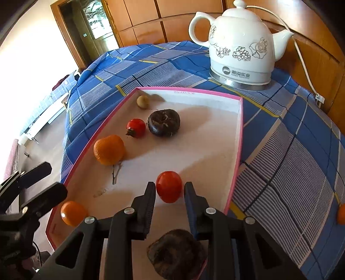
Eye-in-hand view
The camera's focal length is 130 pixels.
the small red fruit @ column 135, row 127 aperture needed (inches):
1
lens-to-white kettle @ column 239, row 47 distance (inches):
6
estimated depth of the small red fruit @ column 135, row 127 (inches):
7
